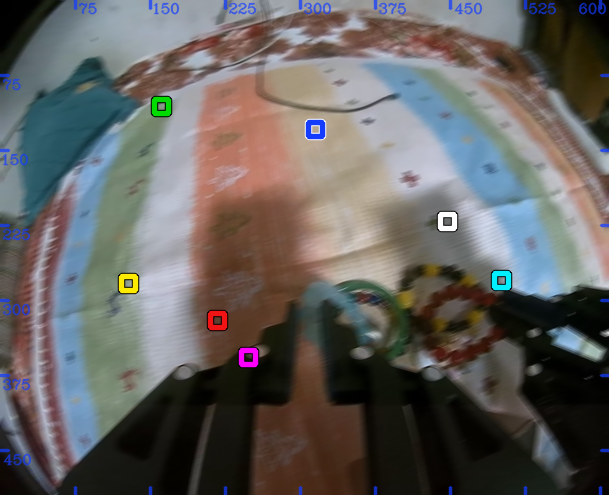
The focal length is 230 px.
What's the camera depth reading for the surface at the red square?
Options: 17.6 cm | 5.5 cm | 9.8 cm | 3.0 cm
17.6 cm
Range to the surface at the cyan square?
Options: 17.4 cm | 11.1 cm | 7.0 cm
17.4 cm
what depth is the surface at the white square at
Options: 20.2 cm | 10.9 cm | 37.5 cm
20.2 cm
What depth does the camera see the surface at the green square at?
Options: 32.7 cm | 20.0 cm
32.7 cm
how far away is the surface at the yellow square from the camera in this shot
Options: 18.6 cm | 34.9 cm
18.6 cm
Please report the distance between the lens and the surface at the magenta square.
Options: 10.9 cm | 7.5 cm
7.5 cm
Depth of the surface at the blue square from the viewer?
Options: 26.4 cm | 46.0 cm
26.4 cm
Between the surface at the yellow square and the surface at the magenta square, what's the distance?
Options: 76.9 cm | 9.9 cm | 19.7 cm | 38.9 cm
19.7 cm
